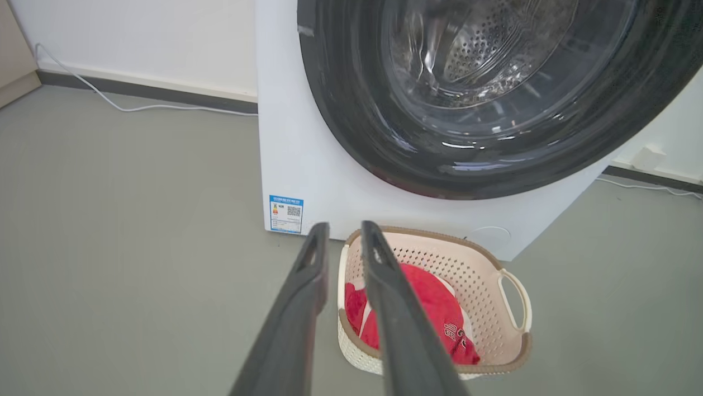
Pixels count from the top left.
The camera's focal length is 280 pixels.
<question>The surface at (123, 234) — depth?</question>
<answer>About 58.0 centimetres.</answer>
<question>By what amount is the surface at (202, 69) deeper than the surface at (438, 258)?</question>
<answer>Around 45.7 centimetres deeper.</answer>
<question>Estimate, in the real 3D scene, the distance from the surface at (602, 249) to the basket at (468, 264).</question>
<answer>roughly 57.7 centimetres</answer>
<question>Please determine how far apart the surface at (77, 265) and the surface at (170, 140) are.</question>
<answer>They're about 44.0 centimetres apart.</answer>
